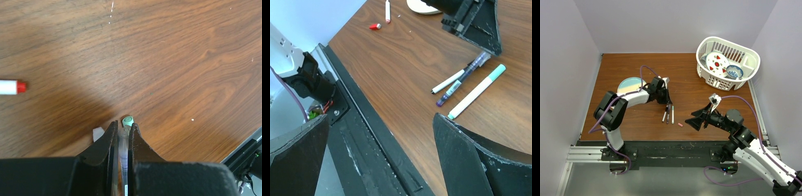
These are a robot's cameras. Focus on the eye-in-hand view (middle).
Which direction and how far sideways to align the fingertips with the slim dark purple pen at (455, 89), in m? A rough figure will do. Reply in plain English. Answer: The left/right gap between the gripper fingers and the slim dark purple pen at (455, 89) measures 0.13m to the right.
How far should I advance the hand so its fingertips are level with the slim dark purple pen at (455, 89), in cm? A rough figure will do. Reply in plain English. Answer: Projected onto the approach axis, the distance from the fingertips to the slim dark purple pen at (455, 89) comes to 16cm.
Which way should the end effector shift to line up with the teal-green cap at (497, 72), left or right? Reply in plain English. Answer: The lateral correction needed for the teal-green cap at (497, 72) is to the right.
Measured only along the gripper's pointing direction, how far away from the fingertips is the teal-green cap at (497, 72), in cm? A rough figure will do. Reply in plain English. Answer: The fingertips would come level with the teal-green cap at (497, 72) after a forward move of 16cm.
